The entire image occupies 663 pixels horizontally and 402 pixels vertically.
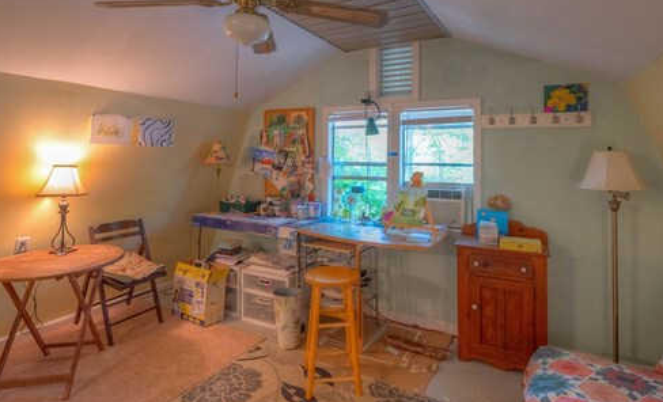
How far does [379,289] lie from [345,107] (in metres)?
1.72

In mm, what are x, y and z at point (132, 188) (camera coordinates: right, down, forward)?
(-1812, -121, 3331)

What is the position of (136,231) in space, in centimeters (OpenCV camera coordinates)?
(-180, 28, 339)

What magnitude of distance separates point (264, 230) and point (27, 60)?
6.36ft

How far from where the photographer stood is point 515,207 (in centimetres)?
270

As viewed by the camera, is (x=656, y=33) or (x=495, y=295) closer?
(x=656, y=33)

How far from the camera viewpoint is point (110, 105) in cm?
291

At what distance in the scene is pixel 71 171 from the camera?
8.74ft

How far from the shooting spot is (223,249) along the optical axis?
3.57 metres

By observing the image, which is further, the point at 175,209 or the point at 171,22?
the point at 175,209

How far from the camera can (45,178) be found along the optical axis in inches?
107

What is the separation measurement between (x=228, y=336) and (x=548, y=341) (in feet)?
7.83

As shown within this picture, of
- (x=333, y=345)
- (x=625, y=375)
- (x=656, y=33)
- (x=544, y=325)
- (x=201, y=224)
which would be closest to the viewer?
(x=656, y=33)

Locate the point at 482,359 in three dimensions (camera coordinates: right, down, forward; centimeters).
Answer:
(105, 109, 249)

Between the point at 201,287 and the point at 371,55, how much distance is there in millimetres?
2524

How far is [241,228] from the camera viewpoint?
3.36 metres

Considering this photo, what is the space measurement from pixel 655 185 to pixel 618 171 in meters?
0.48

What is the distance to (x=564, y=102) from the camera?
8.15ft

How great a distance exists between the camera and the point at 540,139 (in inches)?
102

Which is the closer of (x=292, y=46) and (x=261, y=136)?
(x=292, y=46)

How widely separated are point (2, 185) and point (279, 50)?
221cm

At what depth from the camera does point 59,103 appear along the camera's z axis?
2609mm

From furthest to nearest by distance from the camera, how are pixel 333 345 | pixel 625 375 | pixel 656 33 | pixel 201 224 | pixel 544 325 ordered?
pixel 201 224 > pixel 333 345 > pixel 544 325 > pixel 625 375 > pixel 656 33
